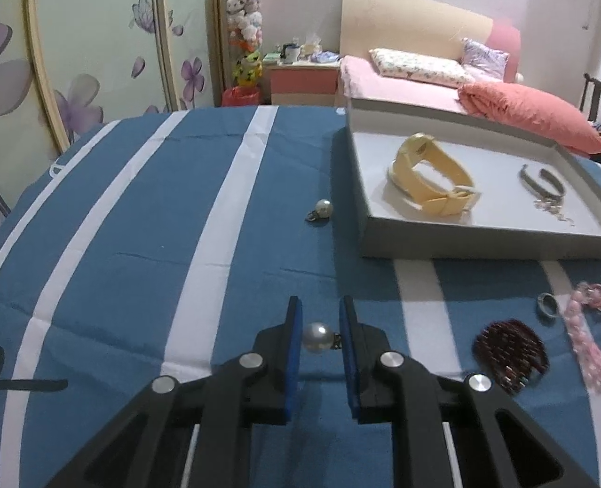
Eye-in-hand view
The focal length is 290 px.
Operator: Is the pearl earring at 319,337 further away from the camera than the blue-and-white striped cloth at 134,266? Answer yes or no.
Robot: No.
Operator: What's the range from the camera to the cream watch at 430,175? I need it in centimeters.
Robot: I'd say 24.5 cm.
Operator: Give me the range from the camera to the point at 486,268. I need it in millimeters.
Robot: It's roughly 172 mm from the lens.
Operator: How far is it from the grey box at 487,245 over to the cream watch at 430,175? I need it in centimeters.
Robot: Estimated: 10.6 cm.
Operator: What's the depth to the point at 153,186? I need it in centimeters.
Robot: 23.9 cm, roughly.
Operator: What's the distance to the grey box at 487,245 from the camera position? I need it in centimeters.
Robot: The depth is 16.3 cm.
